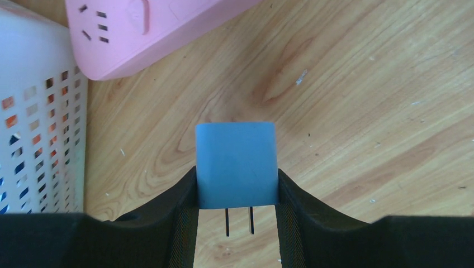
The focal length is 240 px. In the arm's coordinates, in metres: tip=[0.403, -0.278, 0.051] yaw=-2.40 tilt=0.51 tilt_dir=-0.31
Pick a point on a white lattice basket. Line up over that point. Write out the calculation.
White lattice basket: at (43, 82)
Spot straight below the gripper: (240, 166)
Gap right in the picture ≈ -0.106 m
Gap up in the picture ≈ 0.050 m
Picture right, in the arm's axes = (cos(yaw), sin(yaw)) = (cos(-2.40), sin(-2.40)) = (-0.737, -0.675)
Picture up, in the arm's axes = (-sin(yaw), cos(yaw)) = (0.675, -0.737)
Move = gap right × picture right + gap up × picture up = -0.106 × (-0.737, -0.675) + 0.050 × (0.675, -0.737) = (0.112, 0.035) m
New position = tip + move = (0.403, -0.278) + (0.112, 0.035) = (0.515, -0.243) m
Distance to move = √(0.112² + 0.035²) = 0.117 m
Lined up to begin with (within 0.02 m)? 0.117 ≥ 0.02, so no
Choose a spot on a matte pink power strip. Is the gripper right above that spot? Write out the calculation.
Matte pink power strip: at (127, 32)
Spot straight below the gripper: (240, 166)
Gap right in the picture ≈ -0.058 m
Gap up in the picture ≈ 0.076 m
Picture right, in the arm's axes = (cos(yaw), sin(yaw)) = (cos(-2.40), sin(-2.40)) = (-0.737, -0.675)
Picture up, in the arm's axes = (-sin(yaw), cos(yaw)) = (0.675, -0.737)
Move = gap right × picture right + gap up × picture up = -0.058 × (-0.737, -0.675) + 0.076 × (0.675, -0.737) = (0.094, -0.017) m
New position = tip + move = (0.403, -0.278) + (0.094, -0.017) = (0.497, -0.295) m
Distance to move = √(0.094² + (-0.017)²) = 0.096 m
Lined up (within 0.02 m)? 0.096 ≥ 0.02, so no
